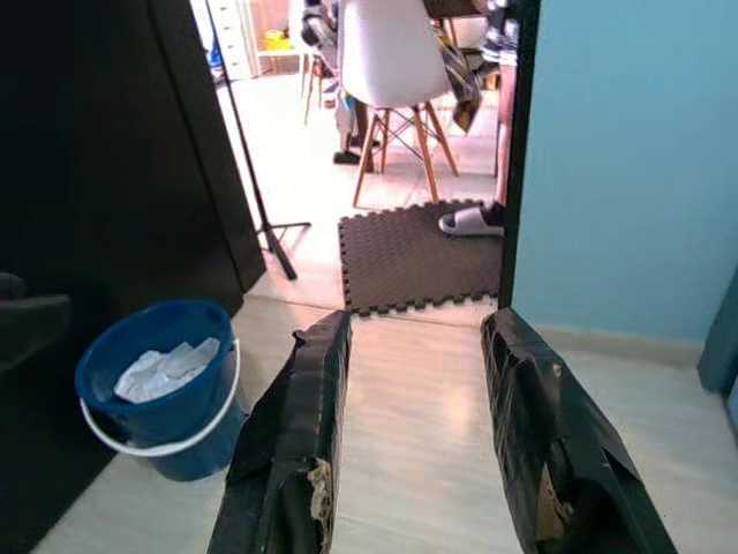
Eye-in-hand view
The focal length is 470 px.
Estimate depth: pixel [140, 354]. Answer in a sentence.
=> I'd say 99.2 cm.
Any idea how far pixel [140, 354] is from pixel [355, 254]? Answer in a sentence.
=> It comes to 71.1 cm.
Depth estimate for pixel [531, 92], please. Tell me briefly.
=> 82.5 cm.
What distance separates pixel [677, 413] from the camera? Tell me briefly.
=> 92.9 cm, roughly.
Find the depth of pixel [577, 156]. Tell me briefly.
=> Maybe 85.6 cm.
